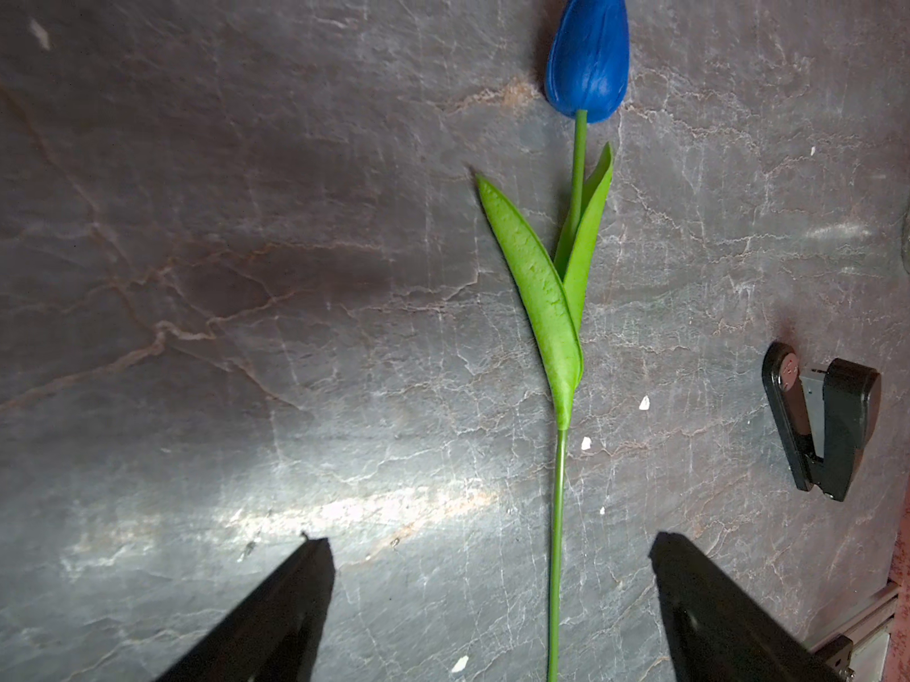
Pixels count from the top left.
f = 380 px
how far is the blue tulip away from the gripper tips
I need it in cm.
16.7 centimetres
How far should the hand move laterally to line up with the stem at 561,448 (cm)?
3.4 centimetres right
What is the depth gap between the gripper fingertips and the stem at 561,448, along the approach direction only (cm)?
8.6 centimetres
